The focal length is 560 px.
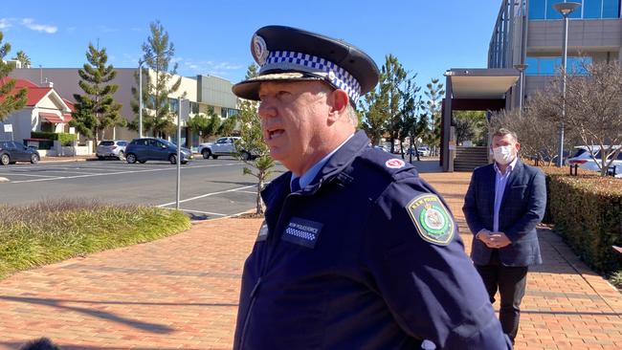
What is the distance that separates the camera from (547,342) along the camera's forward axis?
4656mm

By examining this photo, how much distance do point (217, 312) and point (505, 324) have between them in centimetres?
266

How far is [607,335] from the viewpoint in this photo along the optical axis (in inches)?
190

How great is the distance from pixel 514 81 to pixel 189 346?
2772 centimetres

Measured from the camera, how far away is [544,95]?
1669 cm

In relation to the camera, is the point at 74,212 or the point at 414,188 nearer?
the point at 414,188

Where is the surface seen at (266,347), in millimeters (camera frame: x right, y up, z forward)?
(-116, -449, 1467)

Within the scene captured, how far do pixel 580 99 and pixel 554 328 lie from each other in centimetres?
832

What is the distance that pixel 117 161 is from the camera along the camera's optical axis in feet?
120

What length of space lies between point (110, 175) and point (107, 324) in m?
19.5

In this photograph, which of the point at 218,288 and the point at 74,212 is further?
the point at 74,212

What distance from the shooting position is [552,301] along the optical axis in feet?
19.3

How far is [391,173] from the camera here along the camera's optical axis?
141cm

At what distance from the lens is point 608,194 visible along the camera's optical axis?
280 inches

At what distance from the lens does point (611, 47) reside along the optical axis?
41281mm

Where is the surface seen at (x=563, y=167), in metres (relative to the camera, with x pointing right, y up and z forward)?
(6.64, 0.19, 14.88)

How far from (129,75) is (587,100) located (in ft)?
153

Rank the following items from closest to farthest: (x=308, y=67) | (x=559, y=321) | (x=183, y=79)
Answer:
1. (x=308, y=67)
2. (x=559, y=321)
3. (x=183, y=79)

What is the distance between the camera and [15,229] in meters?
7.57

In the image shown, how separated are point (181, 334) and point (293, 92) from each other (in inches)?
145

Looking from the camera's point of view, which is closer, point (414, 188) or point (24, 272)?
point (414, 188)

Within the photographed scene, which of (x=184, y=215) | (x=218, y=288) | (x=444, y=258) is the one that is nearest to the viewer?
(x=444, y=258)

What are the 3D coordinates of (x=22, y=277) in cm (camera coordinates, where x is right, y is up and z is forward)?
(-334, -119, 655)
